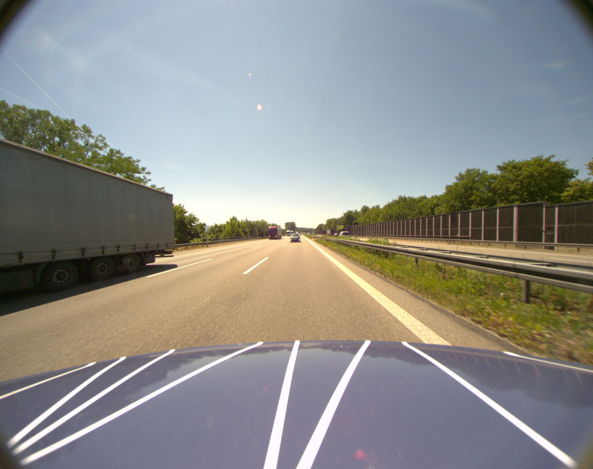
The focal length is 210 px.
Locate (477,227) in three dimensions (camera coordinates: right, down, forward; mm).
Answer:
(24225, -1178, 28051)

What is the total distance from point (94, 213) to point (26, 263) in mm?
2434

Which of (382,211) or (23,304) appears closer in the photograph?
(23,304)

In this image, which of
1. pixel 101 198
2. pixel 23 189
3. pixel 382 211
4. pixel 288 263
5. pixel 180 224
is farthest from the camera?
pixel 382 211

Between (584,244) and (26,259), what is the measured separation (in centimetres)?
3425

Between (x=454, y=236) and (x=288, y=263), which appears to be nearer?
(x=288, y=263)

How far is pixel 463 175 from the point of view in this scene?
33.4 m

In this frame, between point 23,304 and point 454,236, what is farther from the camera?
point 454,236

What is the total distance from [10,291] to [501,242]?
35.0m

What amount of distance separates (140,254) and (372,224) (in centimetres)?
6828

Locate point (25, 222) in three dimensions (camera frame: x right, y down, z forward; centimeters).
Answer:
(-720, -38, 550)

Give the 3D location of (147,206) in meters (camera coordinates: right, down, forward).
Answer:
(-7.16, -1.45, 9.92)

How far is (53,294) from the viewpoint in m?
6.46

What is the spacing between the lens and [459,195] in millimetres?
31850

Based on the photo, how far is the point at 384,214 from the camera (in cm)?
6412

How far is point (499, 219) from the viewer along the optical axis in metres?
25.0

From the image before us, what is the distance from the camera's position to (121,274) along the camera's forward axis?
9.67m

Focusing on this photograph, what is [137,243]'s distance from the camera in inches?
364

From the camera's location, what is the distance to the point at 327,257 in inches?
520

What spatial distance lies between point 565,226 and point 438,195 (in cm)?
5592

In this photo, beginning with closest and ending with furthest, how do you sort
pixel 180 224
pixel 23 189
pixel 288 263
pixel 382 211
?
pixel 23 189 → pixel 288 263 → pixel 180 224 → pixel 382 211

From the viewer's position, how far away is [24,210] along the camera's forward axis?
5.51 m

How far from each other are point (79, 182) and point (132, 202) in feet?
7.07
